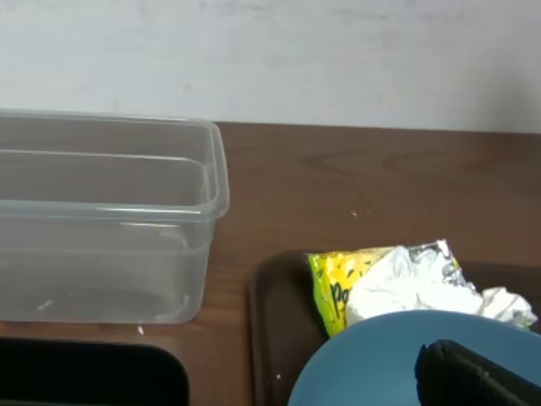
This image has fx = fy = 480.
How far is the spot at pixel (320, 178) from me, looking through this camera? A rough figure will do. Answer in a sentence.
The spot at pixel (320, 178) sits about 0.53 m away.
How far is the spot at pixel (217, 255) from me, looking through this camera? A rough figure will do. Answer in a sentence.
The spot at pixel (217, 255) sits about 0.39 m away.
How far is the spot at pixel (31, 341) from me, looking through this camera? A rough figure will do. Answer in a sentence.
The spot at pixel (31, 341) sits about 0.23 m away.
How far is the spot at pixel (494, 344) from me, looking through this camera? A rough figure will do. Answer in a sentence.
The spot at pixel (494, 344) sits about 0.29 m away.
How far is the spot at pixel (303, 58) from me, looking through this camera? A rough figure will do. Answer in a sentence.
The spot at pixel (303, 58) sits about 0.60 m away.
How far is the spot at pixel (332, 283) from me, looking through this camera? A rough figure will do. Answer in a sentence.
The spot at pixel (332, 283) sits about 0.33 m away.
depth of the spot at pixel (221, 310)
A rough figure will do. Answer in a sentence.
That's 0.34 m.
